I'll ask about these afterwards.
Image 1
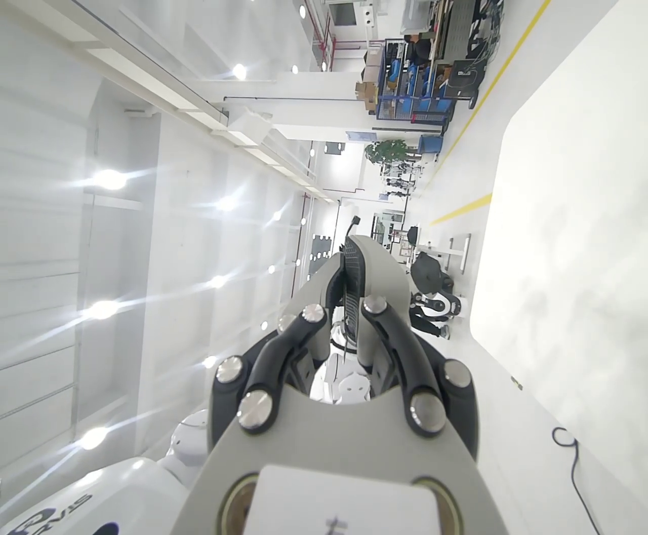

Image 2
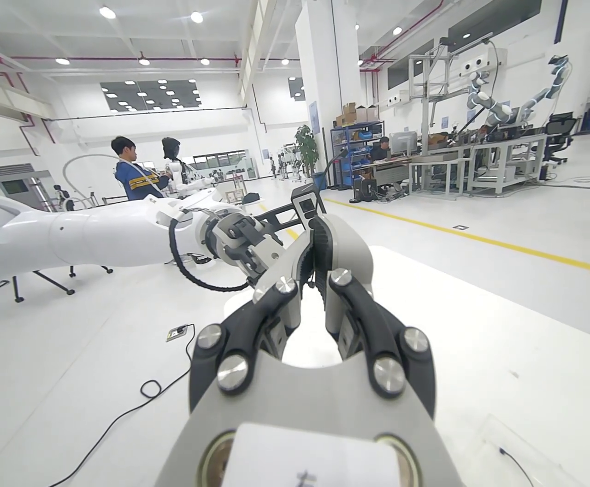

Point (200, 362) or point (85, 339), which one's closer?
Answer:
Point (200, 362)
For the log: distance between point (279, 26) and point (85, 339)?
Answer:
Around 7.00 m
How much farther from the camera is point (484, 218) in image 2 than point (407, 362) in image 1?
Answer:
2.46 m
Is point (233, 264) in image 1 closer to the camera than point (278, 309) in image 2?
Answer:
No
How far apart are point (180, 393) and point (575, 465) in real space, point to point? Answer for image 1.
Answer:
Around 6.44 m
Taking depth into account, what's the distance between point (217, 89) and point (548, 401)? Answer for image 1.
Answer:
Around 6.70 m
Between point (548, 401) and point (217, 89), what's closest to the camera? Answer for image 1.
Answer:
Point (548, 401)
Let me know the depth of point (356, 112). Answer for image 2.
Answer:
Around 4.62 m
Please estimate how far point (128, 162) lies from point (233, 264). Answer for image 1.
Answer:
Around 2.81 m
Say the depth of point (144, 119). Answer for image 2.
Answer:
Around 6.02 m
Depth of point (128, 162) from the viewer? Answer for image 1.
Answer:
Around 4.23 m
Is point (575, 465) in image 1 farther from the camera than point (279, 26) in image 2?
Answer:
No
